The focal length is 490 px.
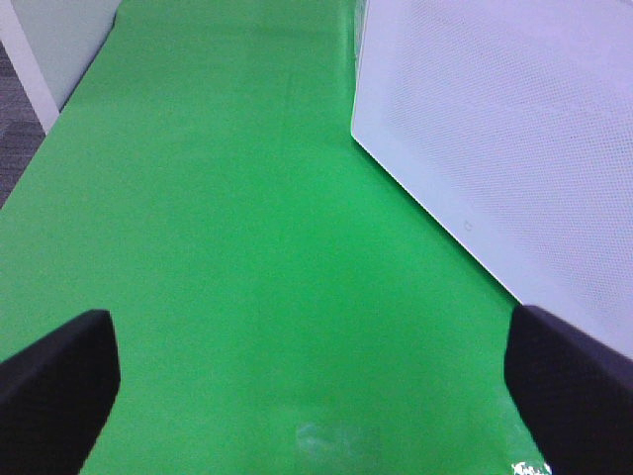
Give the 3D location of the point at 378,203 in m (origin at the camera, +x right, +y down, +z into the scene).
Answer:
(0.063, -0.013, 0.485)

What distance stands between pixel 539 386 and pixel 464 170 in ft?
1.021

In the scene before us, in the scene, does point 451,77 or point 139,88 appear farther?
point 139,88

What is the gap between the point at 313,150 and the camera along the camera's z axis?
0.534 metres

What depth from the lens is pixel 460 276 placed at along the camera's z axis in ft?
1.408

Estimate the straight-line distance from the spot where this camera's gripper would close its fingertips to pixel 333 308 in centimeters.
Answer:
28.8

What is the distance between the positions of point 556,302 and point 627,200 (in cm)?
11.1

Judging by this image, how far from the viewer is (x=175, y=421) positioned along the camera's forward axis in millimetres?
344

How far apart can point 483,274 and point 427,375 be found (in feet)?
0.369

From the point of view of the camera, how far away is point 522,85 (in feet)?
1.047

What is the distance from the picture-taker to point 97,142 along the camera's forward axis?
53.7 centimetres

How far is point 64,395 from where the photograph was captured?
0.317ft

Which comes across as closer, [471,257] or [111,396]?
[111,396]

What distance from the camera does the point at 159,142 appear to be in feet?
1.770

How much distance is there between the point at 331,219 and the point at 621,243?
9.50 inches

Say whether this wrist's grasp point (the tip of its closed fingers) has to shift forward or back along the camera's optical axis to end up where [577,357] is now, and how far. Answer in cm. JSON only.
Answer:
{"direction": "back", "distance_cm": 2.7}

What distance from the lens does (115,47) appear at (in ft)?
2.178

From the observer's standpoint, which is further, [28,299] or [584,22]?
[28,299]

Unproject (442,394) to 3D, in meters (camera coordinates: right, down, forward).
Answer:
(0.094, 0.131, 0.360)

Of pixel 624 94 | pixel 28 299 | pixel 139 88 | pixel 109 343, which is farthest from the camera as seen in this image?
pixel 139 88

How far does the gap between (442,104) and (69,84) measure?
1.502 ft

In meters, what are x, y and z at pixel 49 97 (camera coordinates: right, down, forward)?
(-0.304, -0.136, 0.566)

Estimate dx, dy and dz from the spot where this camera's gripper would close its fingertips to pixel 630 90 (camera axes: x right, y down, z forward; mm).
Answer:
(166, -98, 139)

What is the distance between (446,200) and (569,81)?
0.164 metres

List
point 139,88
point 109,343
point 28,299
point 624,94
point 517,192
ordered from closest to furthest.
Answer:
point 109,343 < point 624,94 < point 517,192 < point 28,299 < point 139,88

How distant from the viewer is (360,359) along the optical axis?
37.6 centimetres

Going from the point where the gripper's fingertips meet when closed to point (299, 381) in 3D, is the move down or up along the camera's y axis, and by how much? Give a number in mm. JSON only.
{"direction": "down", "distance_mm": 91}
